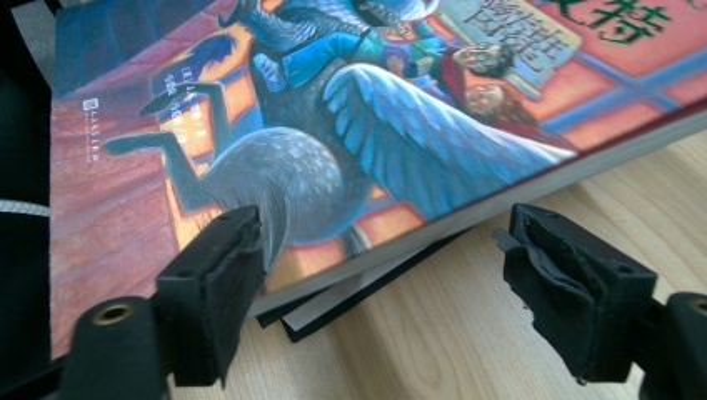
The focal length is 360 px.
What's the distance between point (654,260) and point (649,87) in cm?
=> 10.3 cm
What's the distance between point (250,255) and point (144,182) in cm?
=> 6.6 cm
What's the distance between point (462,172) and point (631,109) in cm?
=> 5.3 cm
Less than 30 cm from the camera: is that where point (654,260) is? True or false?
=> true
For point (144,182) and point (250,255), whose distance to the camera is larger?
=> point (144,182)
